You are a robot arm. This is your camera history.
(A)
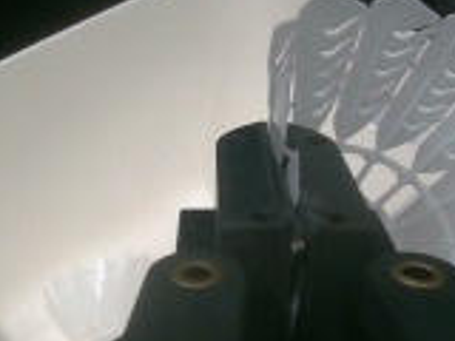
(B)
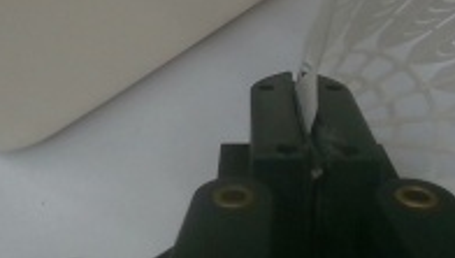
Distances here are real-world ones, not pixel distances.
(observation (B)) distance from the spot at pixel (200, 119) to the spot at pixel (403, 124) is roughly 0.083 m
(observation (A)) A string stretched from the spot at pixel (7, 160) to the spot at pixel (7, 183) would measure 0.014 m.
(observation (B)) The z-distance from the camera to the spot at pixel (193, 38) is 0.212 m.
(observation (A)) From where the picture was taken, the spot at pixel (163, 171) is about 0.382 m away.
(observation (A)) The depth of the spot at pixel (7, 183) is 0.318 m.
